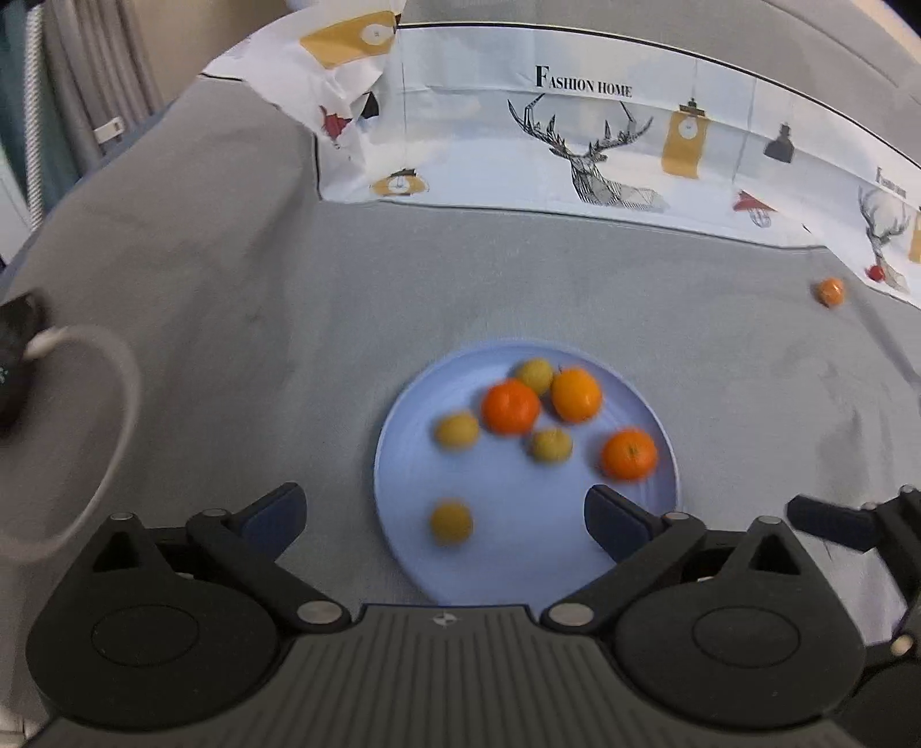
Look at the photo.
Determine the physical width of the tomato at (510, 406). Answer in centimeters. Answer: around 3.6 centimeters
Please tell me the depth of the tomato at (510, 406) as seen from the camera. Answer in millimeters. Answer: around 270 millimeters
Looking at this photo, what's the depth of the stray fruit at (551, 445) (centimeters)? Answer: around 26.5 centimeters
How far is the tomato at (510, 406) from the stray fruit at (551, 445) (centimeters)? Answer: around 3.7 centimeters
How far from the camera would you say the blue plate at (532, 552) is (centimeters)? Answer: around 24.3 centimeters
